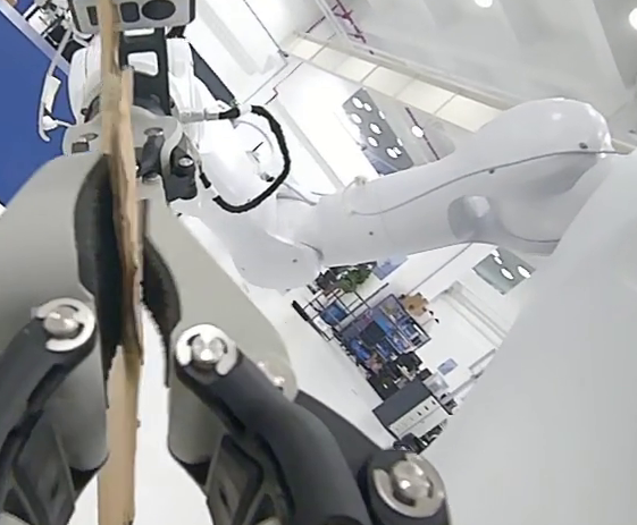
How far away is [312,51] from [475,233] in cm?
679.0

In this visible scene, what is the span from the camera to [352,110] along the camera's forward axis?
7043 millimetres

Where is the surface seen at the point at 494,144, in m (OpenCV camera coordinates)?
(0.155, -0.108, 0.553)

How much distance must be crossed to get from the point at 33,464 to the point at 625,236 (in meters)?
0.394

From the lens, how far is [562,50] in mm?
5421

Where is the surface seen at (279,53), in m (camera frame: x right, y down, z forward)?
(-0.421, -2.593, 6.771)

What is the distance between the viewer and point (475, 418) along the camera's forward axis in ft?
1.437

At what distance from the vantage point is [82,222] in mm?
106

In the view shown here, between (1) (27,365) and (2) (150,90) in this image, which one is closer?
(1) (27,365)

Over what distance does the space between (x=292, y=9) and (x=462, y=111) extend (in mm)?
2372

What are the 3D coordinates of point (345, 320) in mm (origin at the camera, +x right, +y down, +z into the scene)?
(282, 647, 6627)

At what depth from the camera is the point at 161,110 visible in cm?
33.0

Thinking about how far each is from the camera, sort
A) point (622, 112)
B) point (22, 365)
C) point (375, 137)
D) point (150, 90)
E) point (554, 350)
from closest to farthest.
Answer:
1. point (22, 365)
2. point (150, 90)
3. point (554, 350)
4. point (622, 112)
5. point (375, 137)

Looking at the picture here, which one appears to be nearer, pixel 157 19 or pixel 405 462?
pixel 405 462

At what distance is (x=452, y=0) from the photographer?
5989 millimetres

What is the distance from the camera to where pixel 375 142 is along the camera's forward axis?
284.43 inches

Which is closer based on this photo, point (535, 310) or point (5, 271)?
point (5, 271)

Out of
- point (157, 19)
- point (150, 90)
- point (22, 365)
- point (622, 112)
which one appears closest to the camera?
point (22, 365)

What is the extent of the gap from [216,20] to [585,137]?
6517 mm

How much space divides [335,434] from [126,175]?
74 mm

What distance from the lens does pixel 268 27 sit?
22.110ft

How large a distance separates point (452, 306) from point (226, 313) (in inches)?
261.48

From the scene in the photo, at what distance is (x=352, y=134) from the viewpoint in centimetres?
712.7
